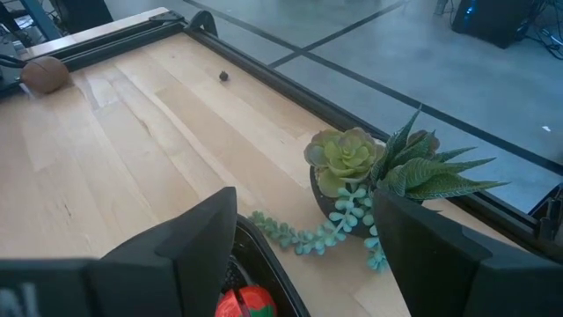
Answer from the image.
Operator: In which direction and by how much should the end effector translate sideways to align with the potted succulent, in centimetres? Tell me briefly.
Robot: 5.3 cm right.
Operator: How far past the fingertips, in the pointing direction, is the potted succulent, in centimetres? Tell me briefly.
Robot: 12.5 cm or so.
